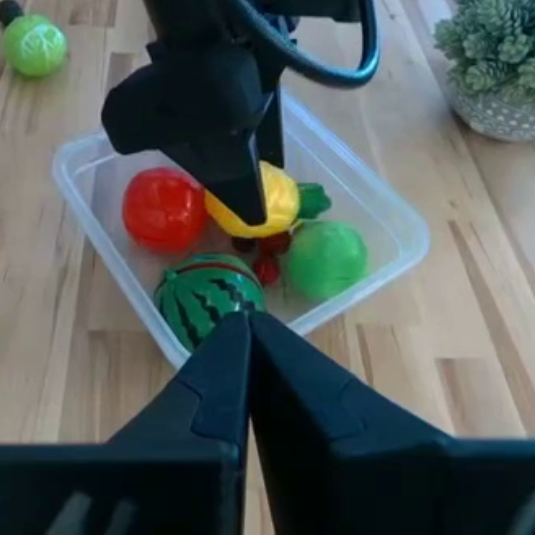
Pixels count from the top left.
Does the red tomato at (165, 214) come in wider than 30 mm? Format: JSON

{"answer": true}

Would the red tomato at (165, 214) have to shift to the right or to the left to be centred horizontally in the shot? Format: JSON

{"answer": "right"}

